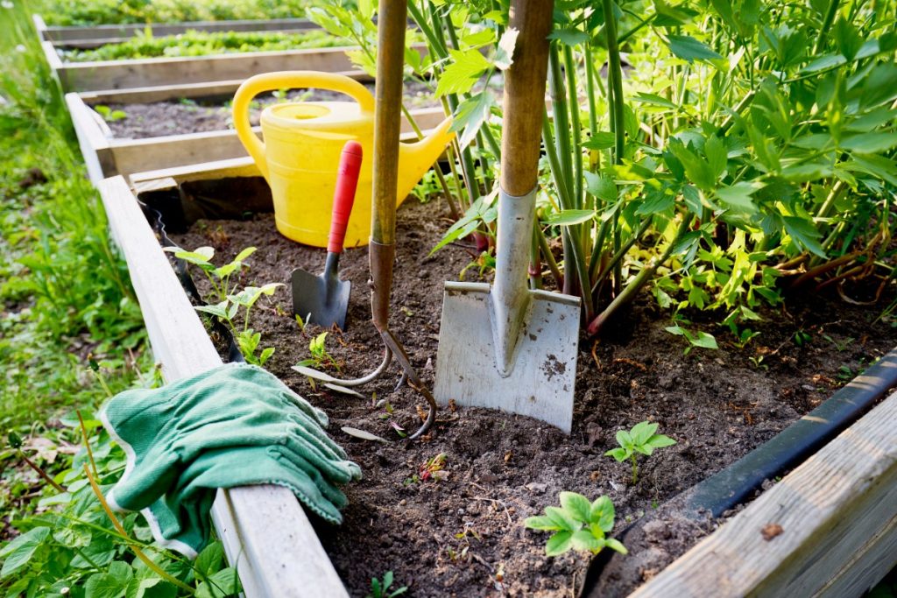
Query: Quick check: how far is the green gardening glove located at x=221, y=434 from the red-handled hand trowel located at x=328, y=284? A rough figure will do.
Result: 16 inches
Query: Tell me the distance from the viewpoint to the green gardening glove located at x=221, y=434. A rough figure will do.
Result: 35 inches
